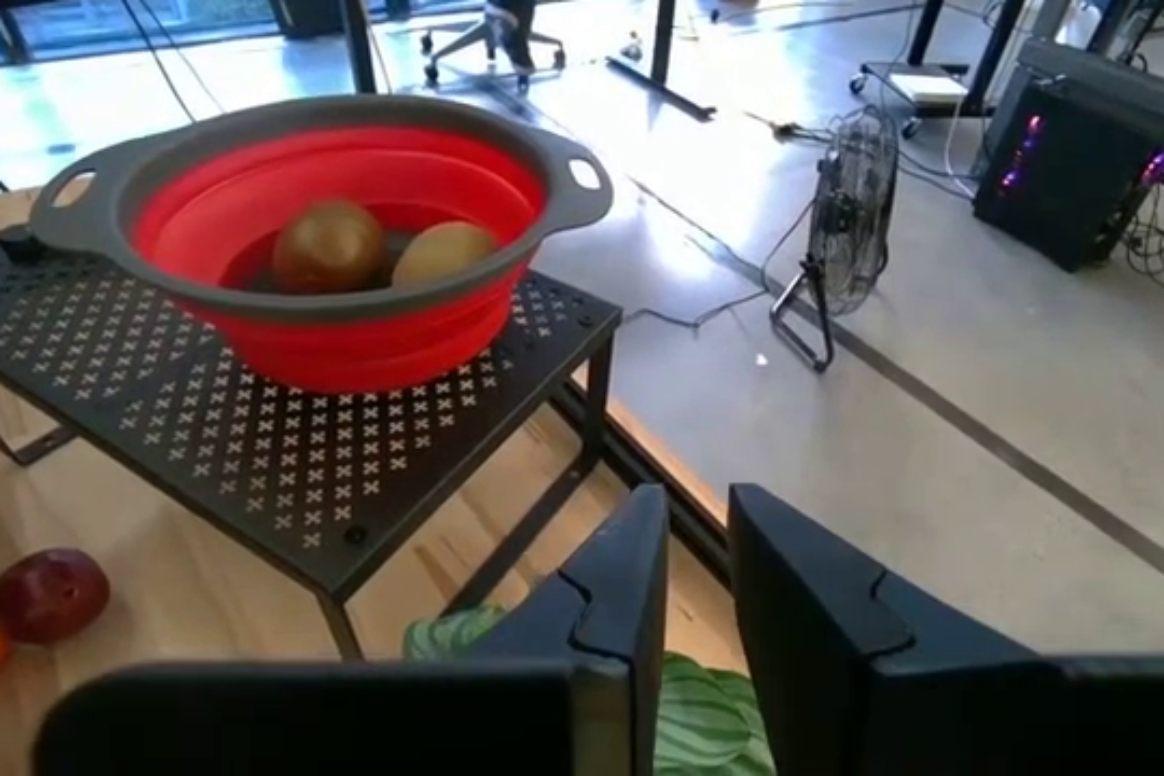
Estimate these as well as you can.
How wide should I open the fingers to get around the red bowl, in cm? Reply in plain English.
The span of the red bowl from edge to edge is 18.6 cm.
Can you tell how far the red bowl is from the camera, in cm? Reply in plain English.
From the lens, the red bowl is about 34.3 cm away.
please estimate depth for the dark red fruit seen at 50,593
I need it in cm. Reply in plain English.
The z-distance from the camera to the dark red fruit seen at 50,593 is 34.7 cm.
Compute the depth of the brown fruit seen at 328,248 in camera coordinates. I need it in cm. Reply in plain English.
Along the camera's viewing axis, the brown fruit seen at 328,248 is 34.7 cm out.
